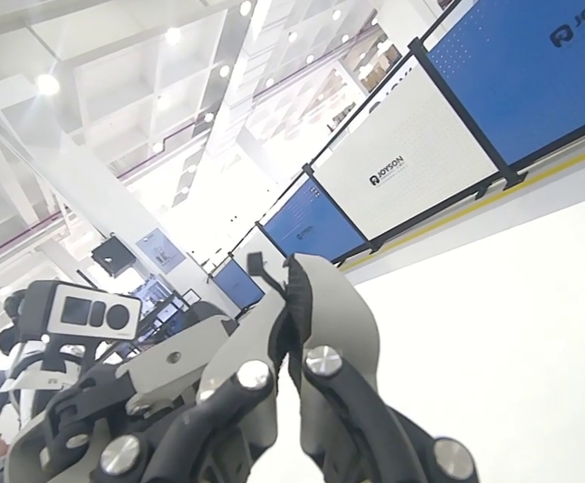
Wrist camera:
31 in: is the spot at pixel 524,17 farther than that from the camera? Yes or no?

Yes.

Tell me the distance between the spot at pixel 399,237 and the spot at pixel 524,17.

157.5 cm.

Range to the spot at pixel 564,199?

165.0 cm.

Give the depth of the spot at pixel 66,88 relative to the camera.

559.5 cm.

